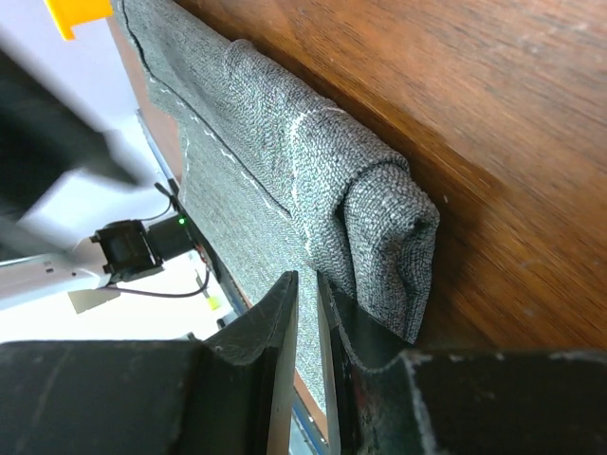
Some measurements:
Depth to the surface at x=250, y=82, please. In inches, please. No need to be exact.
Estimated at 5 in.

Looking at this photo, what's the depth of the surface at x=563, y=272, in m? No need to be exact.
About 0.06 m from the camera.

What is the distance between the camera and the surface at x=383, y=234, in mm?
That's 83 mm.

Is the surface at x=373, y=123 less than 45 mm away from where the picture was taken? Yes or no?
no

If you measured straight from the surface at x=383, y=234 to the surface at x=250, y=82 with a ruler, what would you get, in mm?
The distance is about 69 mm.

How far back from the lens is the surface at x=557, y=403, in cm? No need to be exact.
Looks like 3 cm.

